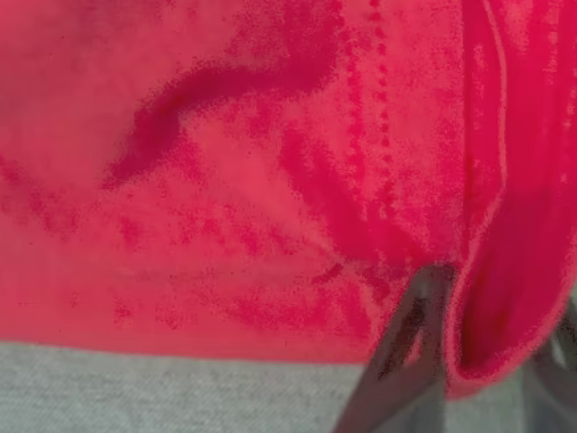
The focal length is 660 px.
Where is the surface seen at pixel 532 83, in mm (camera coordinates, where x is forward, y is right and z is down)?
(92, 35, -20)

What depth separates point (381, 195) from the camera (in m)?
0.108

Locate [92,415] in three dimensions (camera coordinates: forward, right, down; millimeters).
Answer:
(155, -41, 43)

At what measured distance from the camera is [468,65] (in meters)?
0.098

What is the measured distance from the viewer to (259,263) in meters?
0.123

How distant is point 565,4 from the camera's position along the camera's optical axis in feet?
0.286

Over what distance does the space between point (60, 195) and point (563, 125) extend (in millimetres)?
94

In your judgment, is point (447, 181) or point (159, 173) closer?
point (447, 181)

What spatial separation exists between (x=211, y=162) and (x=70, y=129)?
0.089ft

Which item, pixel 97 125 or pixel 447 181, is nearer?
pixel 447 181

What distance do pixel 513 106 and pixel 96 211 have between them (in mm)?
81

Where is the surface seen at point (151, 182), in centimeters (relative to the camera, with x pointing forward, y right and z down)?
(13.2, -2.4, -0.6)

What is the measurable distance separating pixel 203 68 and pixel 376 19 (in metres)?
0.032

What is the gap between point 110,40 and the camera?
0.123 meters

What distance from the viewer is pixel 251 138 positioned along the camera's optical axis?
0.119 metres

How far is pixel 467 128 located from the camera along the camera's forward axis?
10.0cm

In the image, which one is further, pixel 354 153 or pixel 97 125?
pixel 97 125

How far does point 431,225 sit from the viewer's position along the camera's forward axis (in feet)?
0.339

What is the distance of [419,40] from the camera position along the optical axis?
0.331ft

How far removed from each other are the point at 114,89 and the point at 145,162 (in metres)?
0.013

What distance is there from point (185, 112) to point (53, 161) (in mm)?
29
